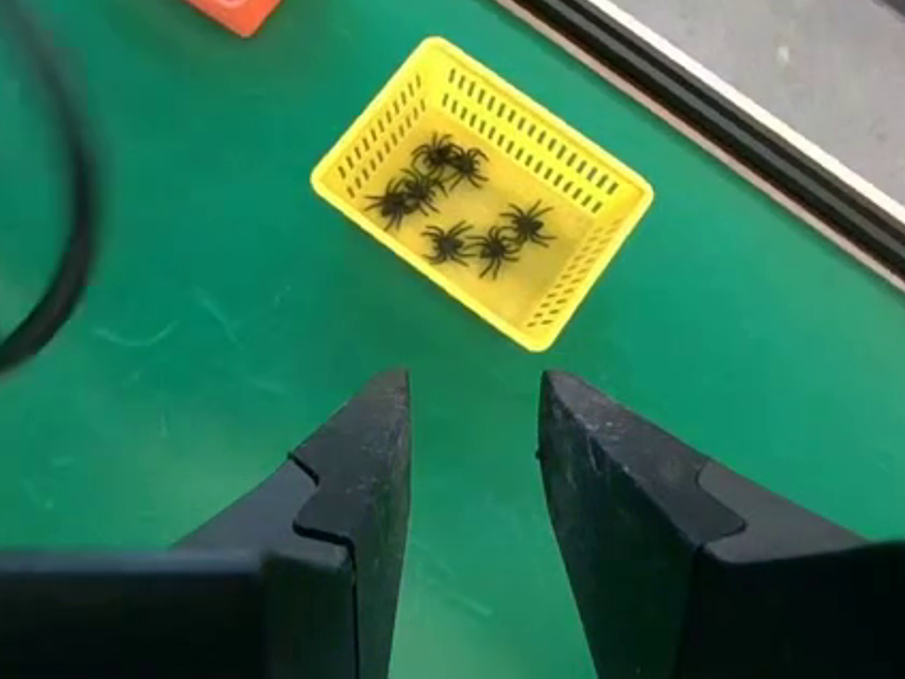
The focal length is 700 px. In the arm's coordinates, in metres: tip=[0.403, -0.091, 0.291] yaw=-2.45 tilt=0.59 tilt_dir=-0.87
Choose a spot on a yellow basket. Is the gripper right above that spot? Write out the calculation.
Yellow basket: pixel (481, 188)
Where the gripper would land: (451, 445)
Offset right in the picture ≈ 0.019 m
Offset up in the picture ≈ 0.152 m
Picture right, in the arm's axes = (cos(yaw), sin(yaw)) = (cos(-2.45), sin(-2.45)) = (-0.770, -0.638)
Picture up, in the arm's axes = (-sin(yaw), cos(yaw)) = (0.638, -0.770)
Move = offset right × picture right + offset up × picture up = 0.019 × (-0.770, -0.638) + 0.152 × (0.638, -0.770) = (0.082, -0.129) m
Goal = tip + move = (0.403, -0.091) + (0.082, -0.129) = (0.485, -0.220) m
Distance to move = √(0.082² + (-0.129)²) = 0.153 m
Lined up (within 0.02 m)? 0.153 ≥ 0.02, so no
